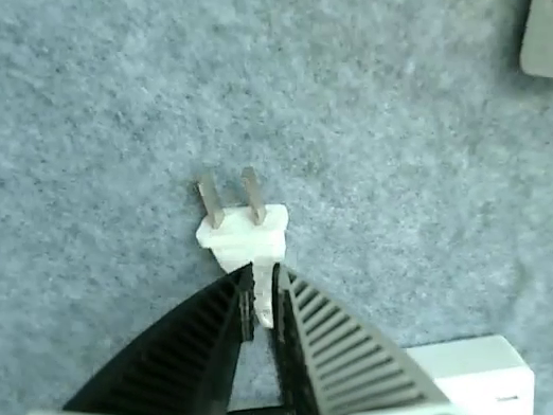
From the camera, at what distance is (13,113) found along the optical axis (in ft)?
0.421

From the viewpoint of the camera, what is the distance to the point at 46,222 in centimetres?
13.9

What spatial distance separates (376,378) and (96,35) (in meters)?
0.104

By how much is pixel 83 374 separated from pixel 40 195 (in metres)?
0.063

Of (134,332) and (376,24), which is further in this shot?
(134,332)

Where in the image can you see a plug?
(242, 224)

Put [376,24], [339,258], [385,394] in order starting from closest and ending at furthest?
[385,394]
[376,24]
[339,258]

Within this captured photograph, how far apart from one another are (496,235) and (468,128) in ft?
0.116

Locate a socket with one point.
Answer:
(481, 386)

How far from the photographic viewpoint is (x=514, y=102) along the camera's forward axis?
13.1 centimetres

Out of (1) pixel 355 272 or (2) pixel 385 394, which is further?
(1) pixel 355 272

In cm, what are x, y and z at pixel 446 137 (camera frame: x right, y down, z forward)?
(4.8, -2.0, 13.4)

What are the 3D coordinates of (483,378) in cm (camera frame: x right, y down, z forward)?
(6.2, 5.2, 14.4)

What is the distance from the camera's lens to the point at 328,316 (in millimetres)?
107

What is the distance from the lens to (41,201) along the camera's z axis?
5.40 inches

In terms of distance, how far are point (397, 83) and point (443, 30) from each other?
1.7 cm

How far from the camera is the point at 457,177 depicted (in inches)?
5.44

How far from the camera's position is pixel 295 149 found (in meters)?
0.134

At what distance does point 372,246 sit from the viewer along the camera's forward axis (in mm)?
145
